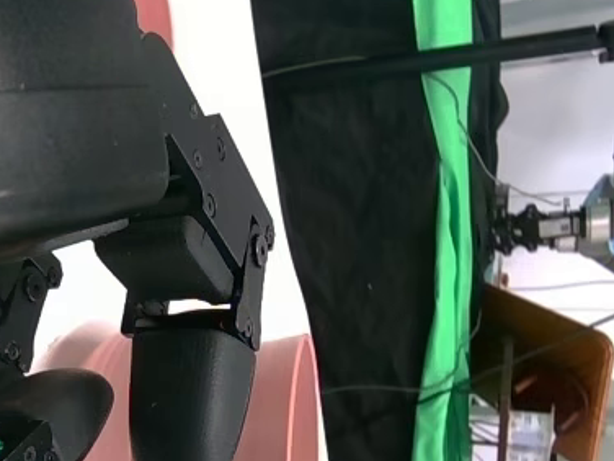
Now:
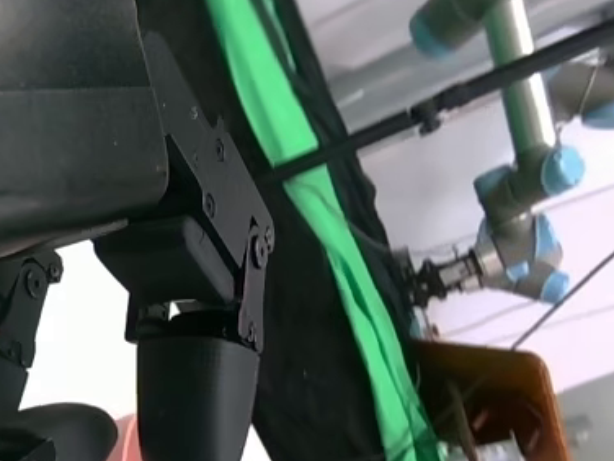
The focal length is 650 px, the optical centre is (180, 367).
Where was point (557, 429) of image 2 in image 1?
[598, 416]
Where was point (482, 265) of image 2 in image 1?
[588, 228]
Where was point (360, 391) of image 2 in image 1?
[419, 321]
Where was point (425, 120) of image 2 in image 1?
[610, 44]
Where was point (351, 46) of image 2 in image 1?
out of view
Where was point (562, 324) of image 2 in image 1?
out of view
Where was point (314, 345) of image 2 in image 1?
[390, 261]
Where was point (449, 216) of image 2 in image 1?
[569, 164]
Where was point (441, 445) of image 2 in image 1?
[475, 397]
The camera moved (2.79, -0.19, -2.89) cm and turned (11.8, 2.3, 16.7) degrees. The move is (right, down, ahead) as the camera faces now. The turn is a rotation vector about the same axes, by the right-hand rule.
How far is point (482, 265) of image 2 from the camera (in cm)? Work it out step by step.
Same point in image 1: (588, 228)
Lens distortion: small
With the camera's turn undone = (588, 228) rotated by (-11.8, -2.3, -16.7) degrees = (504, 263)
Disparity in x = 504 − 482 = 22 px
Pixels from centre = 504 − 180 = 324 px
Depth = (focal length × move right − pixels from centre × move ahead) / disparity = (650 × 2.79 − 324 × (-2.89)) / 22 = (1813.5 − (-936.36)) / 22 = 2749.86 / 22 = 125.0 cm
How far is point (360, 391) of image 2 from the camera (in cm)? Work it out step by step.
Same point in image 1: (419, 321)
Lens distortion: small
With the camera's turn undone = (419, 321) rotated by (-11.8, -2.3, -16.7) degrees = (386, 391)
Disparity in x = 386 − 360 = 26 px
Pixels from centre = 386 − 180 = 206 px
Depth = (focal length × move right − pixels from centre × move ahead) / disparity = (650 × 2.79 − 206 × (-2.89)) / 26 = (1813.5 − (-595.34)) / 26 = 2408.84 / 26 = 92.6 cm
